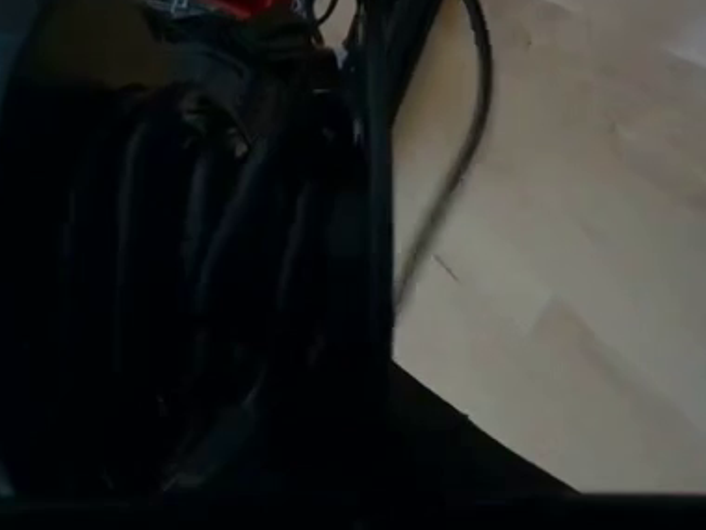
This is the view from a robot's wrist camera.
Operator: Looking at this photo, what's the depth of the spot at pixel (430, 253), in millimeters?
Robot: I'd say 437mm.
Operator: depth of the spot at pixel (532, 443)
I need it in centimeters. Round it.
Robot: It's 36cm away.
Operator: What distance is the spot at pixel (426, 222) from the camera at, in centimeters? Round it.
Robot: It's 44cm away.
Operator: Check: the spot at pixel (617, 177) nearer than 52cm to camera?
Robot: Yes.
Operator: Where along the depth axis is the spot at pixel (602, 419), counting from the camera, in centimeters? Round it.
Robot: I'd say 32cm.
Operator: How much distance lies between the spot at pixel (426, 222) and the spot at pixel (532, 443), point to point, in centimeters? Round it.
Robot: Around 17cm.
